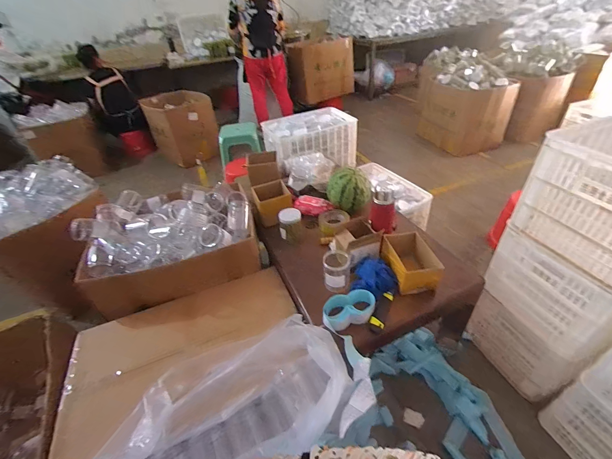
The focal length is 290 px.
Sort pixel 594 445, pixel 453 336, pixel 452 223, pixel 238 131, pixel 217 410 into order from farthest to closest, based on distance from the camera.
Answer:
pixel 238 131 → pixel 452 223 → pixel 453 336 → pixel 594 445 → pixel 217 410

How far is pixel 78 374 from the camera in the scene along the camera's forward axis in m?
0.898

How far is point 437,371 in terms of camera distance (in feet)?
3.793

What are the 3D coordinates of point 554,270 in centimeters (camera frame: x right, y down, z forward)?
(72.3, 11.9, 85.5)

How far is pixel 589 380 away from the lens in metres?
0.844

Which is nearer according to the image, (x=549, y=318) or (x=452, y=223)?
(x=549, y=318)

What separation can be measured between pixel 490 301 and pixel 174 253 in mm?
1231

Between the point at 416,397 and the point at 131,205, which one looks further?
the point at 131,205

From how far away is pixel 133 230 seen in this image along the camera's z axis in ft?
3.368

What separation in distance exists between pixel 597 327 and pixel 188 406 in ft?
3.573

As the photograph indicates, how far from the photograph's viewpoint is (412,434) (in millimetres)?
1040

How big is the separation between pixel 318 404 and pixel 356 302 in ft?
1.168

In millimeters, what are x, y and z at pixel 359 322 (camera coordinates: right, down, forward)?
(157, 273, 867)

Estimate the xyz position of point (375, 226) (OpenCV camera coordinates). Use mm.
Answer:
(249, -11, 1054)

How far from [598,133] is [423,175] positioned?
136.4cm

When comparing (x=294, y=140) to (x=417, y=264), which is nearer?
(x=417, y=264)

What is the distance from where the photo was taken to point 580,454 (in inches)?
36.03

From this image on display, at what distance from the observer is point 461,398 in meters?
1.083

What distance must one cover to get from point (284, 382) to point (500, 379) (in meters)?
0.890

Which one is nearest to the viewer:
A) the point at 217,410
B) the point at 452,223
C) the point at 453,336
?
the point at 217,410

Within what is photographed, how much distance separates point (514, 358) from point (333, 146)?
138.2 centimetres

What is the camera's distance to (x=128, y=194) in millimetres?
1252

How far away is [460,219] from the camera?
1830mm
